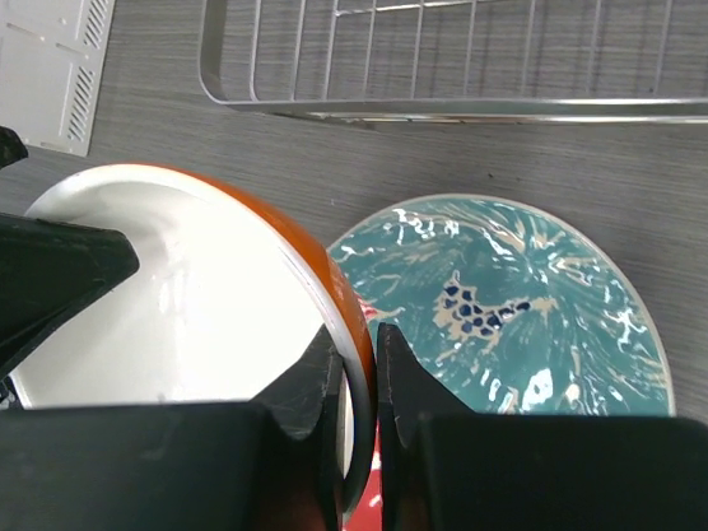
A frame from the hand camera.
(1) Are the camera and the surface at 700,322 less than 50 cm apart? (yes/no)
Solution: yes
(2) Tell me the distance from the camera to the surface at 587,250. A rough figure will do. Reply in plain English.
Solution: Estimated at 23 cm.
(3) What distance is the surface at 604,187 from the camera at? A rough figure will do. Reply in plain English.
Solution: Approximately 25 cm.
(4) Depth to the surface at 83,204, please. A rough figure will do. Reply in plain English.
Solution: About 13 cm from the camera.
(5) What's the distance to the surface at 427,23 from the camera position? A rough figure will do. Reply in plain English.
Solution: Somewhere near 30 cm.
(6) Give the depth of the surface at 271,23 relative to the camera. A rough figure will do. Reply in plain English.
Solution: 36 cm, roughly.
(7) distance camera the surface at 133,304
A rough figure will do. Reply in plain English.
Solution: Around 16 cm.
